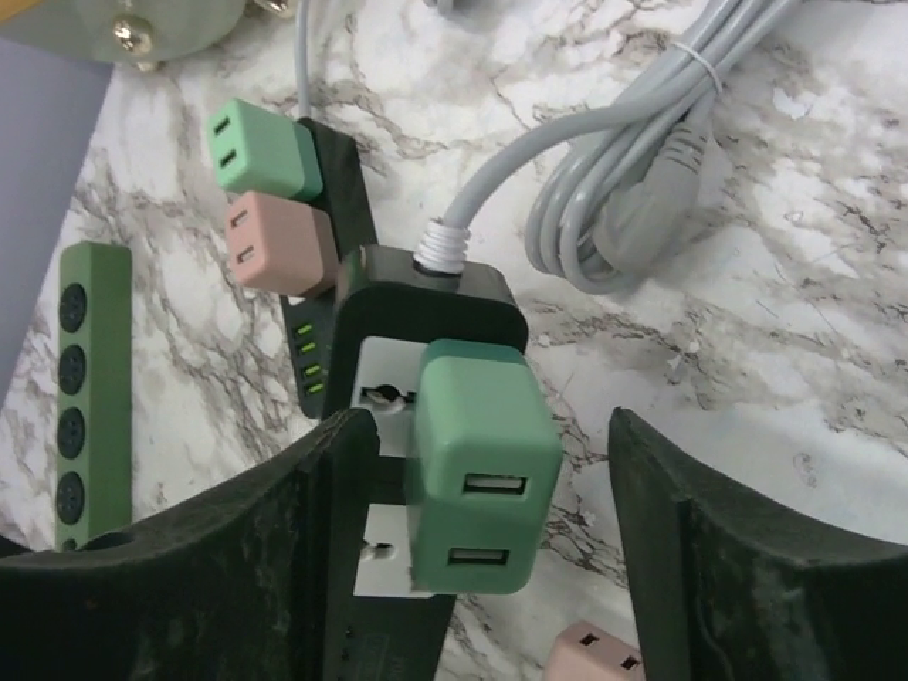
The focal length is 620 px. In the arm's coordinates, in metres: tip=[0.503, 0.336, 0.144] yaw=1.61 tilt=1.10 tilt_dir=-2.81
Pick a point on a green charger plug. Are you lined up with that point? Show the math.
Green charger plug: pixel (484, 454)
Going straight down, the gripper lands at: (489, 422)
Gap right in the picture ≈ 0.008 m
Gap up in the picture ≈ -0.007 m
Picture right, in the arm's axes = (cos(yaw), sin(yaw)) = (cos(1.61), sin(1.61)) = (-0.039, 0.999)
Picture up, in the arm's axes = (-sin(yaw), cos(yaw)) = (-0.999, -0.039)
Move = gap right · picture right + gap up · picture up = 0.008 · (-0.039, 0.999) + (-0.007) · (-0.999, -0.039) = (0.007, 0.008) m
Goal = tip + move = (0.503, 0.336) + (0.007, 0.008) = (0.510, 0.344) m
Distance to move = √(0.007² + 0.008²) = 0.011 m
Lined up (within 0.02 m)? 0.011 < 0.02, so yes
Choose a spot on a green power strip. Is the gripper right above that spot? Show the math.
Green power strip: pixel (92, 495)
Going straight down, the gripper lands at: (489, 422)
Gap right in the picture ≈ -0.383 m
Gap up in the picture ≈ -0.042 m
Picture right, in the arm's axes = (cos(yaw), sin(yaw)) = (cos(1.61), sin(1.61)) = (-0.039, 0.999)
Picture up, in the arm's axes = (-sin(yaw), cos(yaw)) = (-0.999, -0.039)
Move = gap right · picture right + gap up · picture up = -0.383 · (-0.039, 0.999) + (-0.042) · (-0.999, -0.039) = (0.057, -0.381) m
Goal = tip + move = (0.503, 0.336) + (0.057, -0.381) = (0.560, -0.045) m
Distance to move = √(0.057² + (-0.381)²) = 0.385 m
Lined up (within 0.02 m)? 0.385 ≥ 0.02, so no
